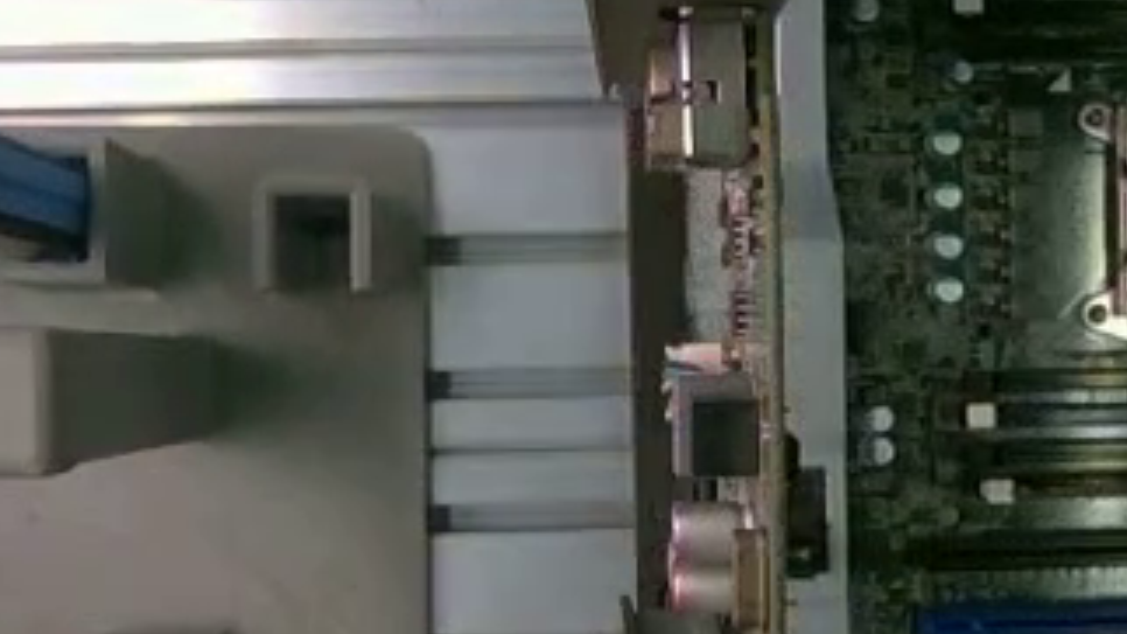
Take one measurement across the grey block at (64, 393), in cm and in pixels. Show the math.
Actual size: about 2.7 cm
Opposite edges: (64, 331), (64, 471)
Size in pixels = 471 - 331 = 140 px
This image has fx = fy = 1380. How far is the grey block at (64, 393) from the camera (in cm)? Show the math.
Distance = focal length * actual size / size in pixels = 1380 * 2.7 / 140 = 26.6 cm
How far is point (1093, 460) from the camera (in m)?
0.40
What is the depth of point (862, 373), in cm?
39.4
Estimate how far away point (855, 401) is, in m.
0.39
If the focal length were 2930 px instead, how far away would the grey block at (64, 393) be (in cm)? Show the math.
Distance = focal length * actual size / size in pixels = 2930 * 2.7 / 140 = 56.5 cm
